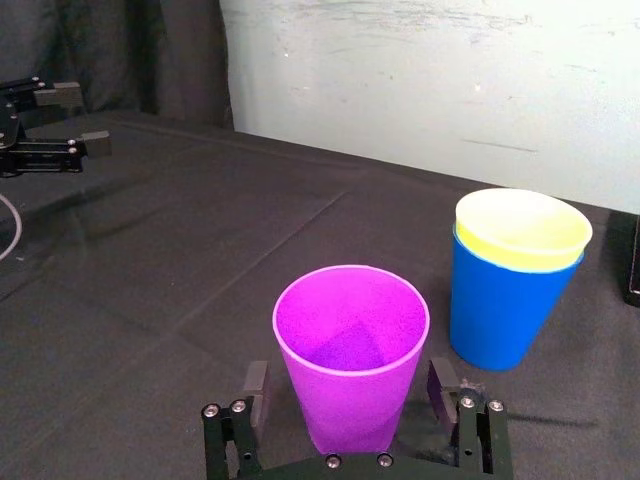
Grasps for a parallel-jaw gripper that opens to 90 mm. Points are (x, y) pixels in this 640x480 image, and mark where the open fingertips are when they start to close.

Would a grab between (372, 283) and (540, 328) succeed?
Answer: No

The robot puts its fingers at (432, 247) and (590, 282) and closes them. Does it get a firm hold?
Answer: Yes

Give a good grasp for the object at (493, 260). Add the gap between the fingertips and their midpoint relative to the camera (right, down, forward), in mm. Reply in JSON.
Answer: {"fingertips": [[430, 243], [597, 285]], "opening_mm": 85, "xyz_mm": [100, 9, 214]}

